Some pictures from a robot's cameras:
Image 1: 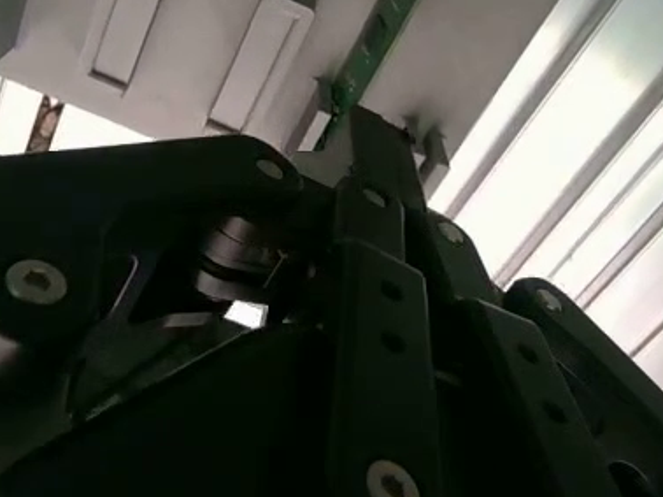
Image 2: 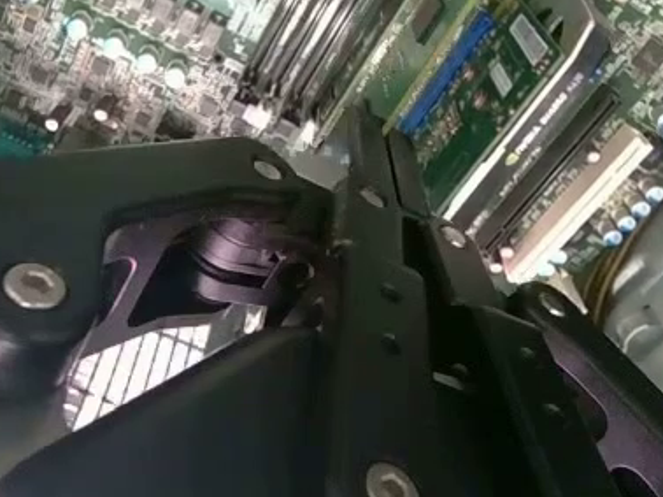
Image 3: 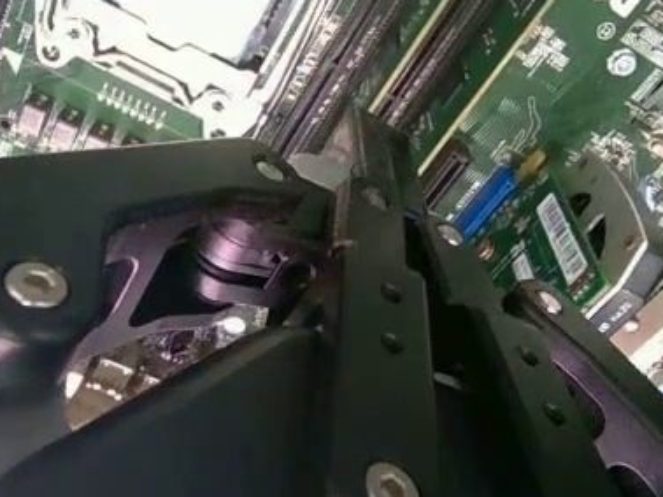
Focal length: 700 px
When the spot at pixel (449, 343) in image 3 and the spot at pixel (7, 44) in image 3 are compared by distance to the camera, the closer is the spot at pixel (449, 343) in image 3.
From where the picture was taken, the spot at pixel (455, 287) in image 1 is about 11.3 centimeters away.
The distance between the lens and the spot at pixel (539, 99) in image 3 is 21.0 centimeters.
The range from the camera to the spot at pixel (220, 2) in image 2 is 25.9 centimeters.
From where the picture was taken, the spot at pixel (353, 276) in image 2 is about 9.6 centimeters away.
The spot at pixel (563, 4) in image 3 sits 19.2 centimeters from the camera.
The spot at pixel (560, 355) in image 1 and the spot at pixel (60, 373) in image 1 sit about 7.9 centimeters from each other.
